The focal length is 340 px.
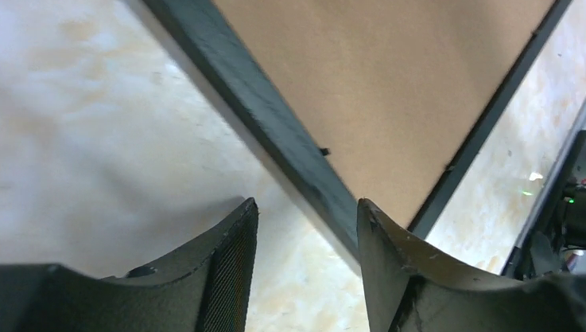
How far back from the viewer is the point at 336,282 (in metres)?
0.190

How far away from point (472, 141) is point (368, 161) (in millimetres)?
105

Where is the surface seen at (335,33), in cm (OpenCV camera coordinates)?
(2.0, -6.3, 16.1)

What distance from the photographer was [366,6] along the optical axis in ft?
0.556

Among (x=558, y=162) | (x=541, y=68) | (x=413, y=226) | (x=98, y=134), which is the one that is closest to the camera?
(x=98, y=134)

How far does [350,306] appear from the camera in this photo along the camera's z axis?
7.83 inches

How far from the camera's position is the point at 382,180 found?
192mm

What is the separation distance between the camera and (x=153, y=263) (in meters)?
0.083

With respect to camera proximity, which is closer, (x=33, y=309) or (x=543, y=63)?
(x=33, y=309)

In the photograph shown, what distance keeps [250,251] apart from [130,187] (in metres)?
0.049

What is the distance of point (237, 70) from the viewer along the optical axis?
0.436 feet

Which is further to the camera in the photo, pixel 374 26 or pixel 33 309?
pixel 374 26

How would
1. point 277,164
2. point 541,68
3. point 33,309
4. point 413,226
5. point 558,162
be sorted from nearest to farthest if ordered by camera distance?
1. point 33,309
2. point 277,164
3. point 413,226
4. point 541,68
5. point 558,162

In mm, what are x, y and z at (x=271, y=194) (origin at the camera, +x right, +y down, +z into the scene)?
(-10, 13, 158)

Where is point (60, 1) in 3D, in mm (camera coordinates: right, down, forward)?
(-72, -50, 107)

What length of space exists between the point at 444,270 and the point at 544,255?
344 millimetres

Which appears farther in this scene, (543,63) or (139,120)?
(543,63)

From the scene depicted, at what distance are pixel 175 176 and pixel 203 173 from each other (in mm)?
11

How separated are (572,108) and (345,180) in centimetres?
34.4

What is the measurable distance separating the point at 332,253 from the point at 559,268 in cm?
32.4

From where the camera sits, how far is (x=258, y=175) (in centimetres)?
15.3

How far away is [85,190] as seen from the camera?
0.386 ft

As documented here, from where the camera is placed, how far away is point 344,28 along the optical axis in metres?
0.163
